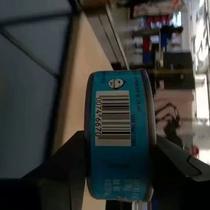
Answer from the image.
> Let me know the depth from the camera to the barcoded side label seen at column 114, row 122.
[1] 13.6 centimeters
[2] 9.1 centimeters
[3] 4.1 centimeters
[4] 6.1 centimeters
2
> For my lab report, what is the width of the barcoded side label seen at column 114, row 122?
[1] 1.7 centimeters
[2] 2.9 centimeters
1
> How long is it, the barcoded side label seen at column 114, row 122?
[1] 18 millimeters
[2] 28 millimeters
2
